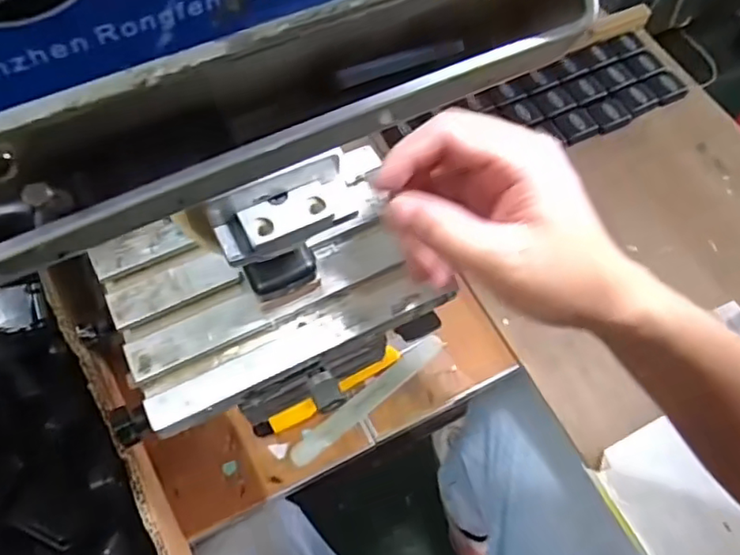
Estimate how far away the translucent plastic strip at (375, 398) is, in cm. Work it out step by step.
Endpoints: (291, 462), (440, 338)
Real span ≈ 18.0 cm
Apparent span = √((440 - 291)² + (462 - 338)²) = 194 px
Focal length ≈ 590 px
Depth = focal length · real span / apparent span = 590 · 18.0 / 194 = 54.7 cm
